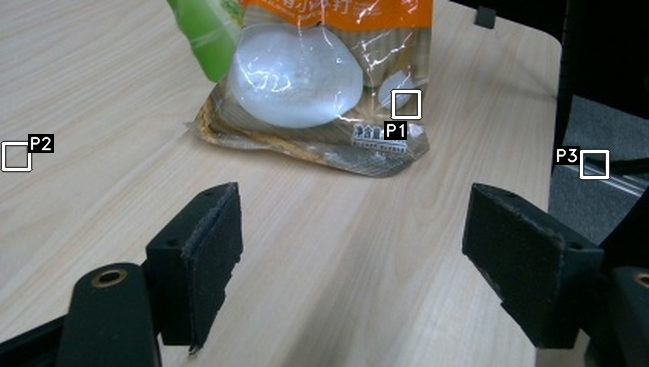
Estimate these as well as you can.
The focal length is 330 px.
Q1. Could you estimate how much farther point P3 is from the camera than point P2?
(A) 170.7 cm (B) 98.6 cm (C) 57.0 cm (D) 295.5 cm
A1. B

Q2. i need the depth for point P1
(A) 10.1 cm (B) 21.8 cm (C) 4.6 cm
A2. B

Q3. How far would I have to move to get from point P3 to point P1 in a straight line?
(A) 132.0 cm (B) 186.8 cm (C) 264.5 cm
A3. A

